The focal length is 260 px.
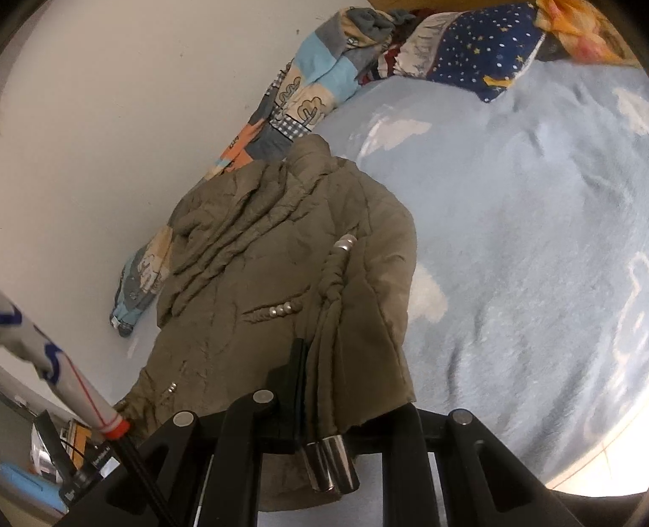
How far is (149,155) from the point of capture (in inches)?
40.94

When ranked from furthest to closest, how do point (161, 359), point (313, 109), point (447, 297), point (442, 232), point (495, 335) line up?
point (313, 109)
point (161, 359)
point (442, 232)
point (447, 297)
point (495, 335)

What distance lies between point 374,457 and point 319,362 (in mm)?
117

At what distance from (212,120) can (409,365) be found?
51.50 inches

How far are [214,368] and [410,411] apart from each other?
25.5 cm

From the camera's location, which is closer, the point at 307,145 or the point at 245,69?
the point at 307,145

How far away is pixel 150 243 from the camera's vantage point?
3.478 ft

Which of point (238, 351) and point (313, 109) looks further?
point (313, 109)

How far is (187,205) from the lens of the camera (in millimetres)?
503

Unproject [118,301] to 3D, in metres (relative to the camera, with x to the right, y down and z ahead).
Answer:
(-1.005, 0.170, 0.962)

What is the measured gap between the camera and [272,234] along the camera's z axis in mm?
354

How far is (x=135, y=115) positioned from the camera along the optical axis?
2.899ft

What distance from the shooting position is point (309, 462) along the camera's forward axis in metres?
0.071

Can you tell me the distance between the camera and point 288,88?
2.338ft

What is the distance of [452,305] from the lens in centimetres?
16.9

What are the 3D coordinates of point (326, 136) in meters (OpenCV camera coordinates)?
(0.006, -0.320, 0.599)

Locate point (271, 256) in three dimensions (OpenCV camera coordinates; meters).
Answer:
(-0.065, -0.008, 0.316)

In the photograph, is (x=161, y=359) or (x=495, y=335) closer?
(x=495, y=335)

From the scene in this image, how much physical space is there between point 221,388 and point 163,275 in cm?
86.6

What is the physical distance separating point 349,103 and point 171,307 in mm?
735

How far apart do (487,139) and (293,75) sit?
71.7 cm

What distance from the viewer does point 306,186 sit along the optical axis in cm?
37.5

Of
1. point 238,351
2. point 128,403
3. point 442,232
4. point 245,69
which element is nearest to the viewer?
point 442,232
